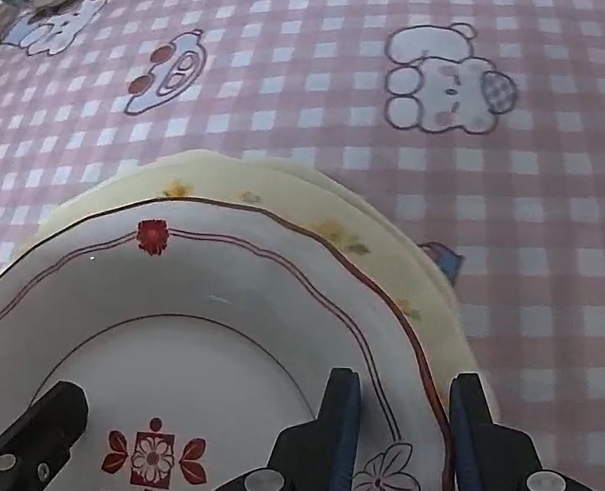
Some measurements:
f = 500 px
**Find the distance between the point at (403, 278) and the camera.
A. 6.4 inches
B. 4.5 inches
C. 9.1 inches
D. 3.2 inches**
B

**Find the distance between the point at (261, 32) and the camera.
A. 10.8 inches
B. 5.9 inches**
A

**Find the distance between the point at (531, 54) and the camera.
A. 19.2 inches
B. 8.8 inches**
B

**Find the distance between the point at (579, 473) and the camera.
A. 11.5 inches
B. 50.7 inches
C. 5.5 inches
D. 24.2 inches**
C

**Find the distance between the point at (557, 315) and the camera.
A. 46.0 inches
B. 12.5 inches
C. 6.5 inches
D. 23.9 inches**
C

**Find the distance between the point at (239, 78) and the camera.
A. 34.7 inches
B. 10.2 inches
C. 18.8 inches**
B

